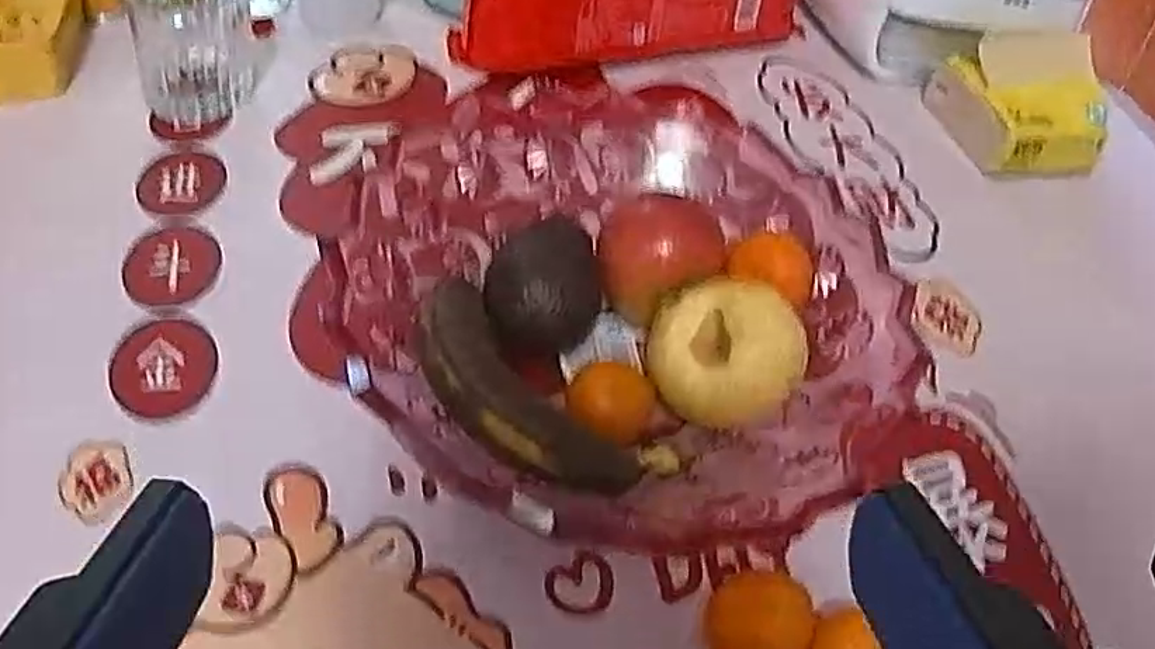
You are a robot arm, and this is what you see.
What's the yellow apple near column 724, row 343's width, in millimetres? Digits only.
71

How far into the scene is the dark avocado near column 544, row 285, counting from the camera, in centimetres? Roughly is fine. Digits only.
39

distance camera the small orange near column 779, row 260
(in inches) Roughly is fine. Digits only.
16

